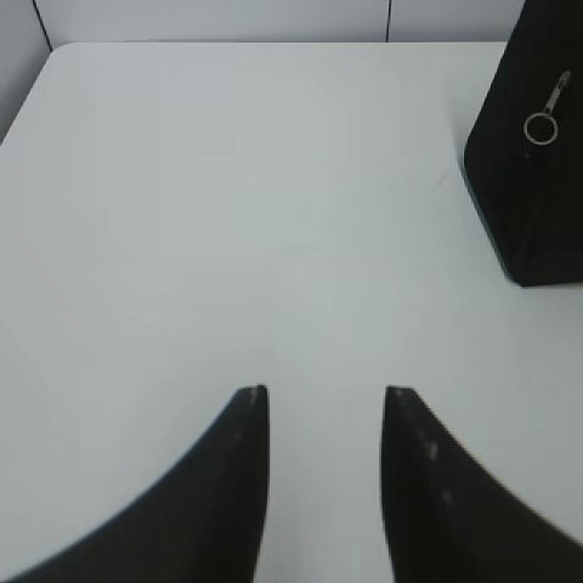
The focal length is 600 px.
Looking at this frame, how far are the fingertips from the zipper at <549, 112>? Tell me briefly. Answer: My estimate: 33.2 cm.
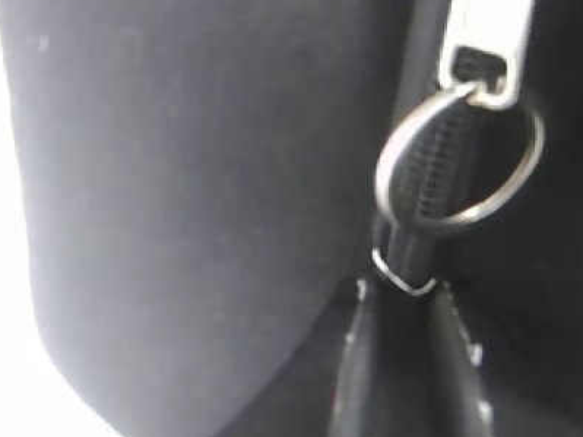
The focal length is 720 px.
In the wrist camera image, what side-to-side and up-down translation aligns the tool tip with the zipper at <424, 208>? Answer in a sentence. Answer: Shift 0.3 cm right and 2.7 cm up.
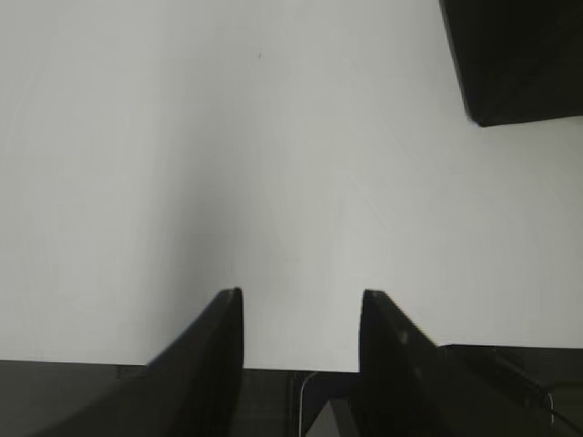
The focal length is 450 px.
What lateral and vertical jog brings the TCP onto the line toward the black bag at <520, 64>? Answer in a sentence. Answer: Move the gripper 15.6 cm right and 5.3 cm up.
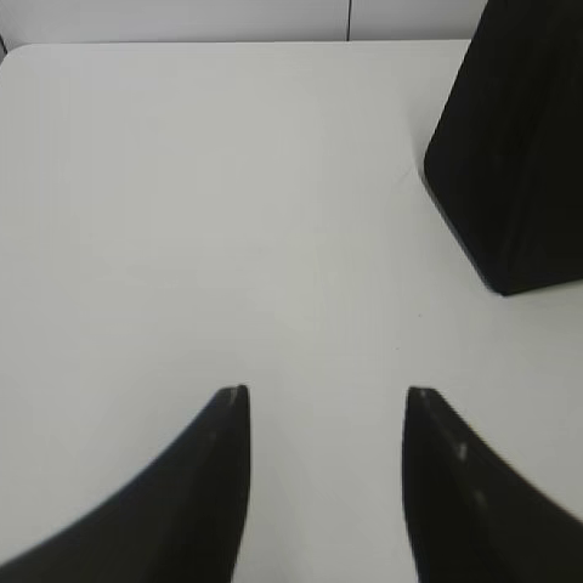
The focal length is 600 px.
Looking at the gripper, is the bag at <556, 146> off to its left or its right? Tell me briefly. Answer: Hmm, right.
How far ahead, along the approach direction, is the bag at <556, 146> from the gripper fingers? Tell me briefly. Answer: 28.0 cm along the approach axis.
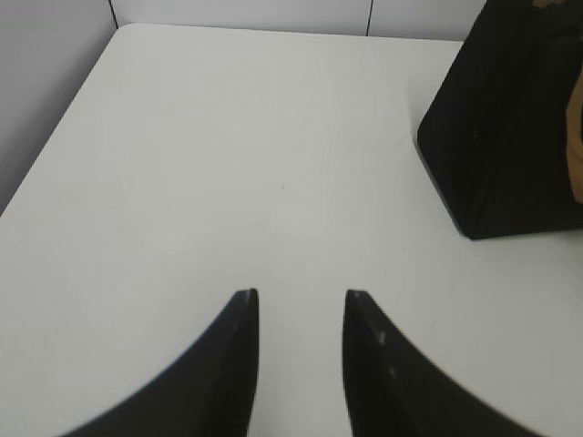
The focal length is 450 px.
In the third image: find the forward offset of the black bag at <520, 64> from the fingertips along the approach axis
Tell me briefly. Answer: 23.5 cm forward.
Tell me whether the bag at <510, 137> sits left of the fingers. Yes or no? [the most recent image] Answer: no
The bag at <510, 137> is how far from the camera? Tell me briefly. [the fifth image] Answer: 37.1 cm, roughly.
